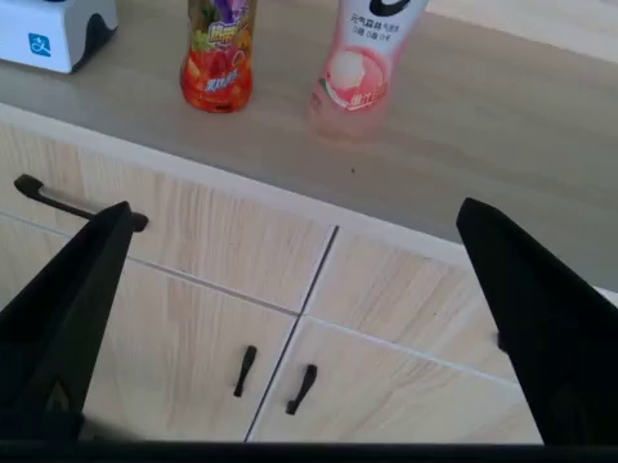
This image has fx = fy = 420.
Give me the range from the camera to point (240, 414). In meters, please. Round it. 0.70
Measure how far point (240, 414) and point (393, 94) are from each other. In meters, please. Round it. 0.55
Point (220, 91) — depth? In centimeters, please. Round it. 34
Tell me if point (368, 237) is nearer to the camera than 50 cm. yep
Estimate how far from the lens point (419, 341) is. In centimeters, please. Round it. 42
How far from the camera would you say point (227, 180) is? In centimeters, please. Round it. 32
